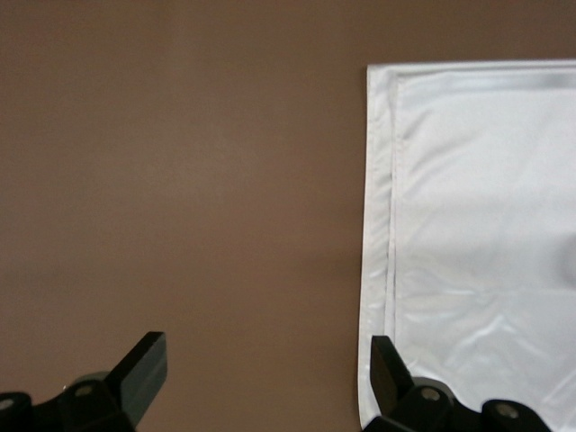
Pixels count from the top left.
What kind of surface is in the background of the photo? It is a plain, flat brown surface.
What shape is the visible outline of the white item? It looks roughly rectangular, with straight edges and a square corner.
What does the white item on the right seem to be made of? Smooth, slightly shiny fabric
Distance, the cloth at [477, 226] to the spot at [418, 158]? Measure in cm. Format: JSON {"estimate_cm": 14.6}
